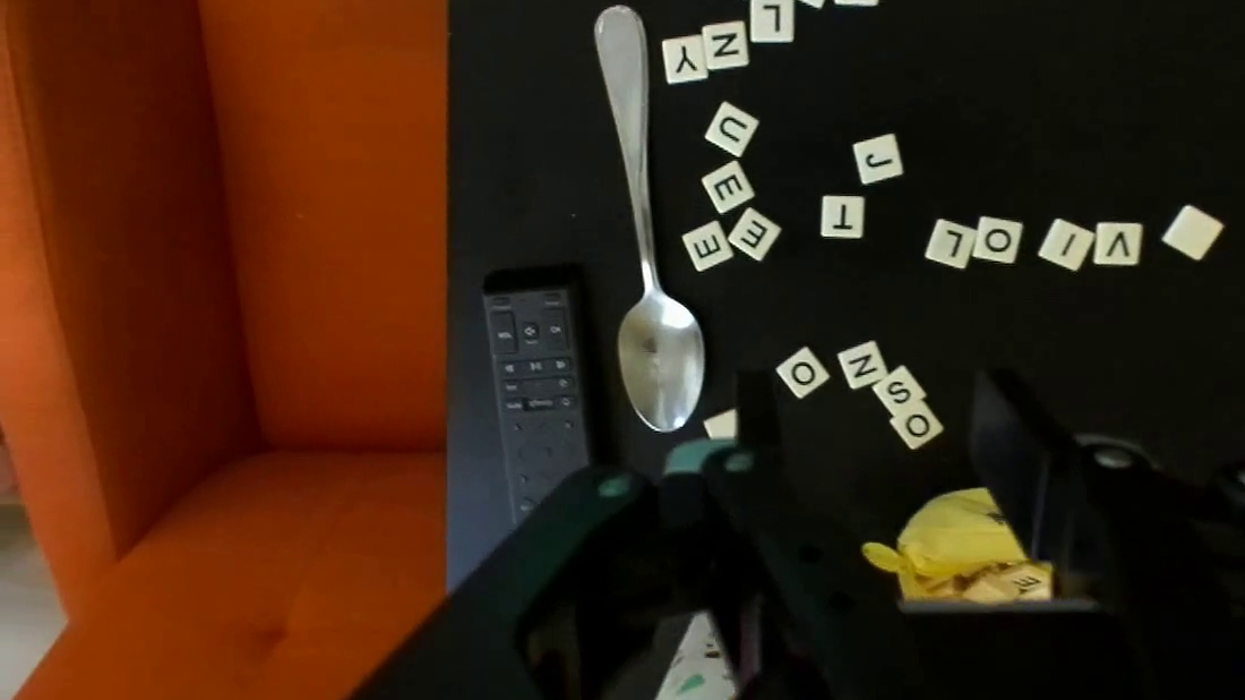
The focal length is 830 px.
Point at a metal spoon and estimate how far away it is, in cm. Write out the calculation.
Position in the image: (660, 359)
Edges: (626, 7), (669, 432)
Span in the image = √((669 − 626)² + (432 − 7)²) = 427 px
True span ≈ 19.7 cm
Depth = focal length × true span ÷ span in the image = 830 × 19.7 ÷ 427 = 38.3 cm
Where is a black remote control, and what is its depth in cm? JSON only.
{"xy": [537, 394], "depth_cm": 40.0}
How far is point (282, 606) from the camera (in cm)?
70.6
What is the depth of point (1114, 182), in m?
0.373
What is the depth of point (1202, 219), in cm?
37.3
